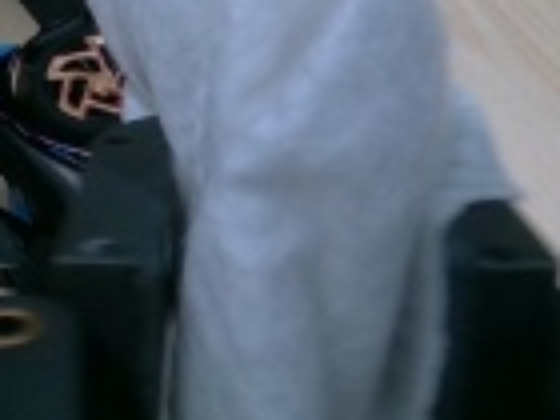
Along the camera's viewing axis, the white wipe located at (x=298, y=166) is 0.079m out.
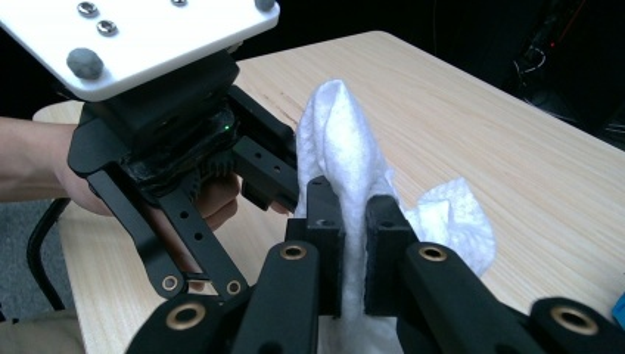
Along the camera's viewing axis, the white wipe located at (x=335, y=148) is 0.092m out.
